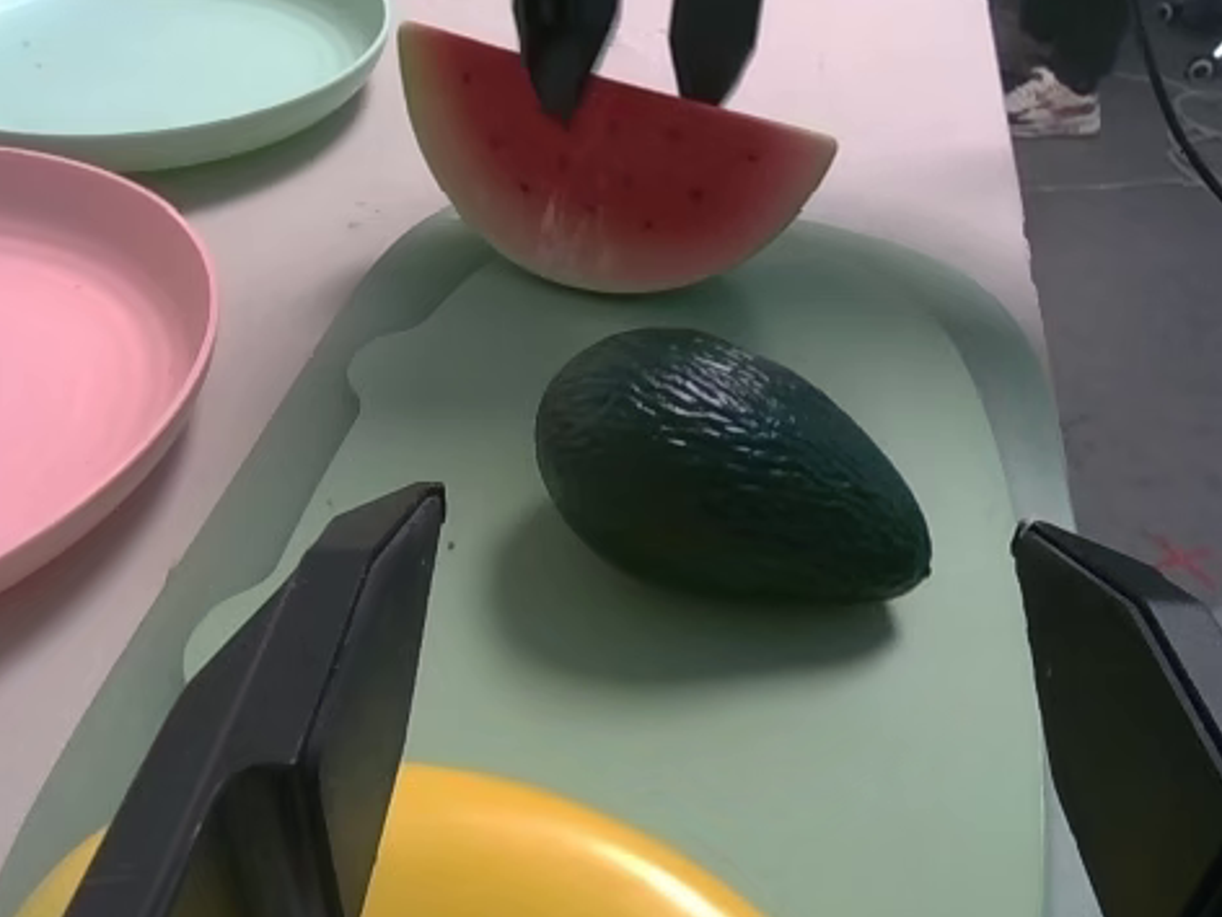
What does the dark green toy avocado measure lengthwise?
A) 0.20 m
B) 0.10 m
=> B) 0.10 m
What does the watermelon wedge measure lengthwise?
A) 0.23 m
B) 0.33 m
C) 0.12 m
D) 0.16 m
=> C) 0.12 m
What depth does the camera see the watermelon wedge at?
A) 0.16 m
B) 0.30 m
C) 0.09 m
D) 0.05 m
=> B) 0.30 m
gripper aperture needed for the dark green toy avocado?
A) 0.03 m
B) 0.06 m
=> B) 0.06 m
How far away from the viewer does the dark green toy avocado sit?
A) 0.23 m
B) 0.14 m
=> A) 0.23 m
Work out how far the curved yellow toy banana @ (498, 869) is from the watermelon wedge @ (658, 190).
A) 0.33 m
B) 0.20 m
C) 0.87 m
D) 0.54 m
=> B) 0.20 m
